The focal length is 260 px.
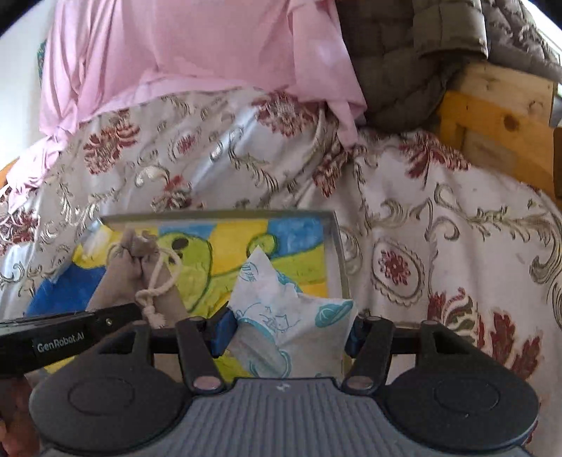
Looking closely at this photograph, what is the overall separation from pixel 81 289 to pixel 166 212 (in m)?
0.16

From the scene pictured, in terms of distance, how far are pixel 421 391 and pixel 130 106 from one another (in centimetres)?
65.7

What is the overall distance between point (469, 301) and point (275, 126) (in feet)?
1.26

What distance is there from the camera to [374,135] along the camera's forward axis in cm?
46.1

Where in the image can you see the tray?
[335,246]

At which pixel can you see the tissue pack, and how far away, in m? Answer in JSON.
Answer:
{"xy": [292, 316], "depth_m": 0.110}

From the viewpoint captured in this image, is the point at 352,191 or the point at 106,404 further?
the point at 352,191

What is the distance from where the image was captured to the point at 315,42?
0.40 metres

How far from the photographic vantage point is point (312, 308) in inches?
4.29

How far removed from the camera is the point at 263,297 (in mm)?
121

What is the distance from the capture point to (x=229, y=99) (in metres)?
0.44

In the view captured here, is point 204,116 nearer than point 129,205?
No

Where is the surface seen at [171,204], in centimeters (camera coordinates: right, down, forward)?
(-16.3, -5.7, 35.0)

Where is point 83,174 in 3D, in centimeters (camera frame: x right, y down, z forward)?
(-38.7, -13.3, 37.9)

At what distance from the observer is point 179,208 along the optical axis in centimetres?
35.2

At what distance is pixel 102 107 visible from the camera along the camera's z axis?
0.48 meters

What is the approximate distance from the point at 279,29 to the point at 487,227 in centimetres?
75.4

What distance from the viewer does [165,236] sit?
326mm
